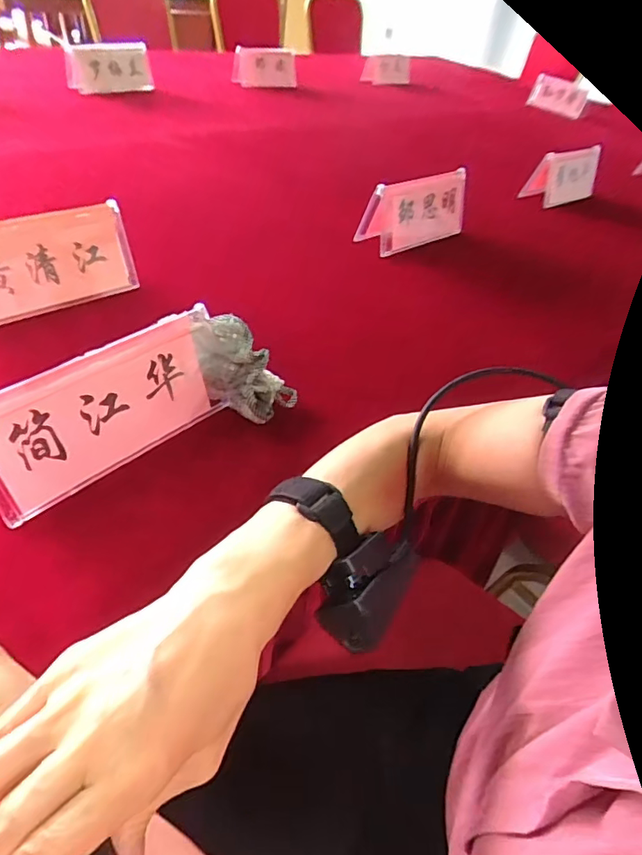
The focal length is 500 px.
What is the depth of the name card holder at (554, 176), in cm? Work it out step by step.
Endpoints: (519, 192), (595, 179)
Physical size ≈ 18.0 cm
Size in the image = √((595 - 519)² + (192 - 179)²) = 77 px
Depth = focal length × physical size / size in the image = 500 × 18.0 / 77 = 116.9 cm
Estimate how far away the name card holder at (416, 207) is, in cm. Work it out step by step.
Endpoints: (353, 236), (463, 213)
Physical size ≈ 19.2 cm
Size in the image = √((463 - 353)² + (236 - 213)²) = 112 px
Depth = focal length × physical size / size in the image = 500 × 19.2 / 112 = 85.7 cm
